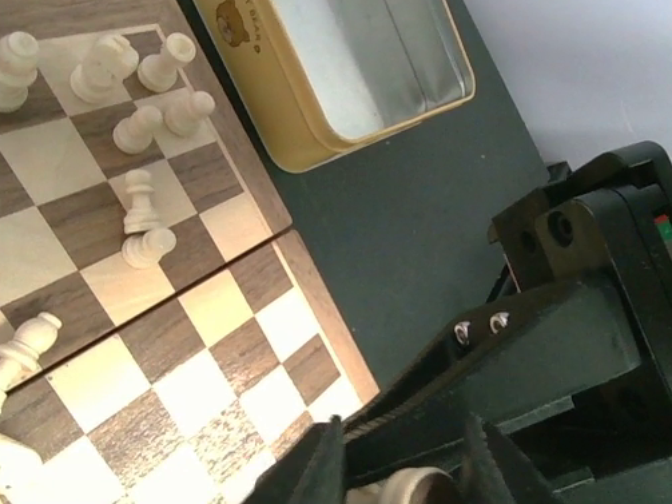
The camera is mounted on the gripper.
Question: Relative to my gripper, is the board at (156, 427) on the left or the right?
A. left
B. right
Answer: A.

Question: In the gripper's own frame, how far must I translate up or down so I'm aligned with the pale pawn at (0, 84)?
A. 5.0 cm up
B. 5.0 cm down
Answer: A.

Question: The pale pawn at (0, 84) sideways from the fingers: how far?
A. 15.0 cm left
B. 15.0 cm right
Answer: A.

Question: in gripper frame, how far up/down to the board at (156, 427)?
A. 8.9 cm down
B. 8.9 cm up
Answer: A.

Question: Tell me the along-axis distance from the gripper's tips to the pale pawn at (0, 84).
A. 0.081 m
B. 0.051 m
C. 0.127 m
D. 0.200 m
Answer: C.

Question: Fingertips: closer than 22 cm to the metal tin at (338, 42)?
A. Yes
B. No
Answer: B.

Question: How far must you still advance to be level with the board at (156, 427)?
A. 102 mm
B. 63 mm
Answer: A.

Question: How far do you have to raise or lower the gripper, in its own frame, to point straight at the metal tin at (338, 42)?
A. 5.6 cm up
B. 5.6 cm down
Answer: A.

